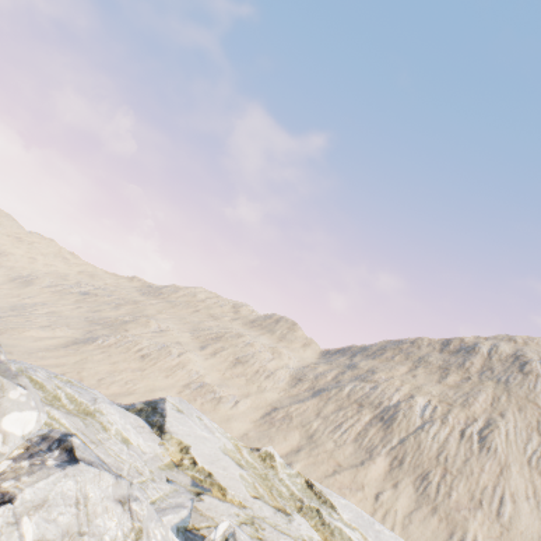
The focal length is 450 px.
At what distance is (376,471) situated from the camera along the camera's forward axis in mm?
57115

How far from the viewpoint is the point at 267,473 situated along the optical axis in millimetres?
21956

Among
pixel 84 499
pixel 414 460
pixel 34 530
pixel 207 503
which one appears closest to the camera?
pixel 34 530

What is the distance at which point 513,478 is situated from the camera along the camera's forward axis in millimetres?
54969

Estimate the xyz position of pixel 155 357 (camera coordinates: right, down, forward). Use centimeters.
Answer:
(-1983, 1516, 8290)

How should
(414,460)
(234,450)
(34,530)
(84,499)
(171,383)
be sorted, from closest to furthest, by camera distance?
(34,530) < (84,499) < (234,450) < (414,460) < (171,383)

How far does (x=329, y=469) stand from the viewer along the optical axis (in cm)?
5748

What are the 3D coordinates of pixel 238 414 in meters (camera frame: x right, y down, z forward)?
(-4.46, 21.89, 71.13)

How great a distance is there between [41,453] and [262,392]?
7297 cm

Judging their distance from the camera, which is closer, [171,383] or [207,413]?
[207,413]

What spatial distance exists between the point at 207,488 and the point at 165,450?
2.33m

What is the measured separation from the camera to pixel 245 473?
20.2m

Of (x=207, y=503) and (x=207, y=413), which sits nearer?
(x=207, y=503)

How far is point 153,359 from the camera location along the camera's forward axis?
81.7 m

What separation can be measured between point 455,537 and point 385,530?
106ft

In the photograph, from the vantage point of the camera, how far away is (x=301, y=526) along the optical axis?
1887cm

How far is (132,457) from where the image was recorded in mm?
17179

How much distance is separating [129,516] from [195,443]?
989cm

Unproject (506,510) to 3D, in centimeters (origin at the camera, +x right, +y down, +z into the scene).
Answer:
(2677, 2686, 5029)

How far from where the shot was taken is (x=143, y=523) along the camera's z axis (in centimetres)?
1080

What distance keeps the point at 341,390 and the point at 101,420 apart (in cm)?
6497

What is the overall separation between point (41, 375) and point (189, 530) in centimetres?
887

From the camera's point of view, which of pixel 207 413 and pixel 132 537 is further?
pixel 207 413
